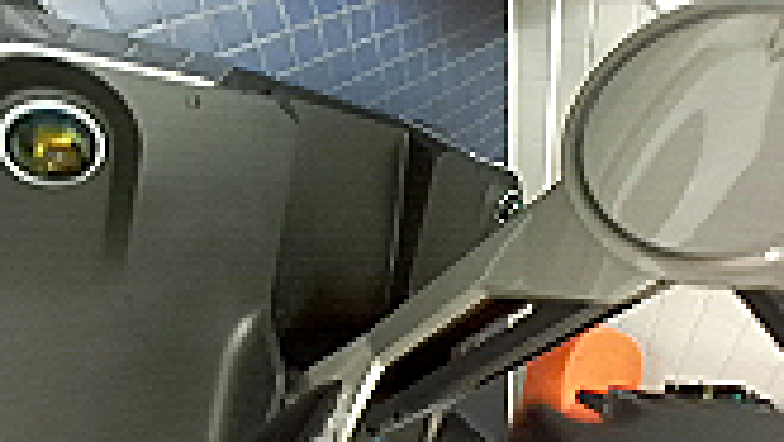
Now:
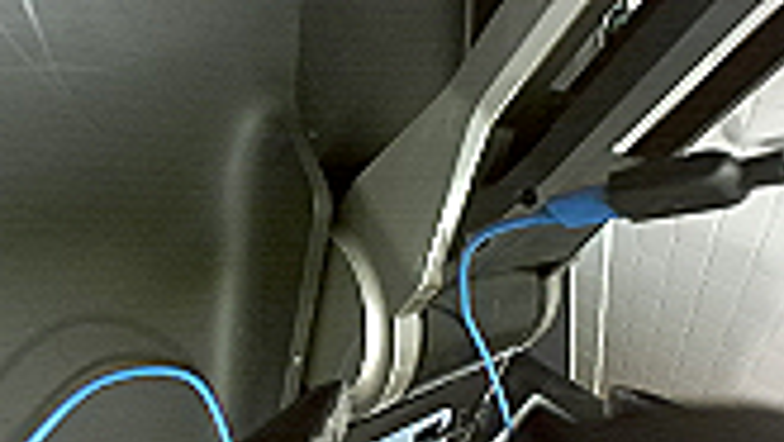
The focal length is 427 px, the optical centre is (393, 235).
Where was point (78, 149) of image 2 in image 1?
[140, 361]
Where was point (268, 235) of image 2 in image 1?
[244, 395]
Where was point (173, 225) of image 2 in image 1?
[187, 393]
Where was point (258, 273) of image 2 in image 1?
[236, 417]
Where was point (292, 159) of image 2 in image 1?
[263, 352]
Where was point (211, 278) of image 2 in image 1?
[205, 420]
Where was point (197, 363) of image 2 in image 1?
out of view
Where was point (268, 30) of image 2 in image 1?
[255, 271]
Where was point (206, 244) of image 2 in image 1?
[205, 401]
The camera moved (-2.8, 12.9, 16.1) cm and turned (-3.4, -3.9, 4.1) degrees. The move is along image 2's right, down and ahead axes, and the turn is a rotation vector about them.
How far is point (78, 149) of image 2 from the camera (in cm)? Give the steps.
Same point in image 1: (140, 361)
Lens distortion: small
With the camera's turn undone = (140, 361) rotated by (3.4, 3.9, -4.1) degrees = (190, 346)
Shift in y = 346 - 149 = 197 px
Pixels from centre = 346 - 235 = 111 px
Depth = (focal length * move down - pixels from centre * move ahead) / shift = (427 * 12.9 - 111 * 16.1) / 197 = (5508.3 - 1787.1) / 197 = 3721.2 / 197 = 18.9 cm
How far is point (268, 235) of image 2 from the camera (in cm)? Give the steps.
Same point in image 1: (244, 395)
Lens distortion: small
With the camera's turn undone = (244, 395) rotated by (3.4, 3.9, -4.1) degrees = (289, 373)
Shift in y = 373 - 235 = 138 px
Pixels from centre = 373 - 235 = 138 px
Depth = (focal length * move down - pixels from centre * move ahead) / shift = (427 * 12.9 - 138 * 16.1) / 138 = (5508.3 - 2221.8) / 138 = 3286.5 / 138 = 23.8 cm
